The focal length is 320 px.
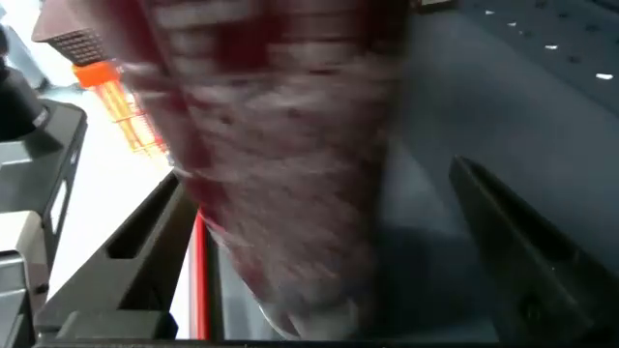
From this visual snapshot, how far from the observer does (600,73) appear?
21.9 centimetres

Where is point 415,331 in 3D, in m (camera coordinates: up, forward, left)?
(-0.081, 0.161, -0.055)

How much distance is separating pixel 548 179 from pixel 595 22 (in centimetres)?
11.3

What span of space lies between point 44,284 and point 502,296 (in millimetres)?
435

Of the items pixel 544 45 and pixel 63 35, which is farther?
pixel 63 35

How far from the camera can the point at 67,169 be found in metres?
0.420

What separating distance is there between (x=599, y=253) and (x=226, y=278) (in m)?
0.211

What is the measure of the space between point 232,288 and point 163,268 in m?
0.105

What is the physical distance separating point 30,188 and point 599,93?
56.6cm

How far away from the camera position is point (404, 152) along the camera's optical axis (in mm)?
238

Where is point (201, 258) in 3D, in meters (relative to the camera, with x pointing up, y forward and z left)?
(-0.052, 0.194, 0.065)

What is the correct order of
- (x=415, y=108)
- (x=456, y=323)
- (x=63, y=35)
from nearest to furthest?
1. (x=456, y=323)
2. (x=415, y=108)
3. (x=63, y=35)

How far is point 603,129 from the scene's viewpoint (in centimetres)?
22.2

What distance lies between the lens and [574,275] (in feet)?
0.235

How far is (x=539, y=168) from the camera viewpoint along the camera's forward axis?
0.713ft

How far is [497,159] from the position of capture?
0.225 metres

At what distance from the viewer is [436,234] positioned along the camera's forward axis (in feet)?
0.631

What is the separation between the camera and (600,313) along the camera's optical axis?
0.211ft

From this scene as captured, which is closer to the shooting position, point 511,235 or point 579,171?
point 511,235

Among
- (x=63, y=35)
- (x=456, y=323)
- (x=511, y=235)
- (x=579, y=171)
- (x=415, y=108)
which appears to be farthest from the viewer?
(x=63, y=35)

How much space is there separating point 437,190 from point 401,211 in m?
0.031

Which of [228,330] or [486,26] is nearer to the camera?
[228,330]

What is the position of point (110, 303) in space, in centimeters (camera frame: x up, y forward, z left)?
(-2.7, 6.5, 4.0)
